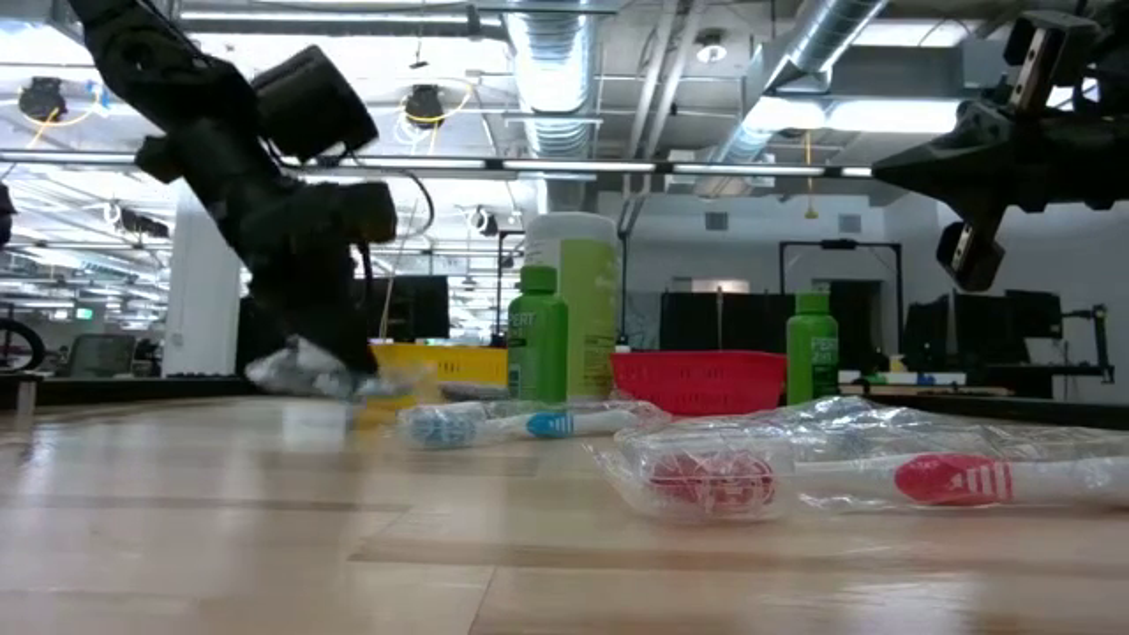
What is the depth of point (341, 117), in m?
0.41
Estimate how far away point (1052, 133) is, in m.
0.37
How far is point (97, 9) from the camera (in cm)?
39.1
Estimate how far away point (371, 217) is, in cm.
41.3
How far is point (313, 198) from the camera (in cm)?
33.0
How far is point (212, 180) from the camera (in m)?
0.38
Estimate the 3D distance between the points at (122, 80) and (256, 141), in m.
0.09
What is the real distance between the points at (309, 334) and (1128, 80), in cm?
57.4
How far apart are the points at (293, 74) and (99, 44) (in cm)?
11.9
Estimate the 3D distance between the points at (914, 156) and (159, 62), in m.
0.51
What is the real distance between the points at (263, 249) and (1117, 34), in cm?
56.6
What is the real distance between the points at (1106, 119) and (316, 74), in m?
0.53
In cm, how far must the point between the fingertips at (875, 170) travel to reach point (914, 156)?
2.5
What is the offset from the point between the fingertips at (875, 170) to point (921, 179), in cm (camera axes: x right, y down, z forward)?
2.5, 0.9, -1.3
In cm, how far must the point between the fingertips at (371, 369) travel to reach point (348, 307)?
4.6
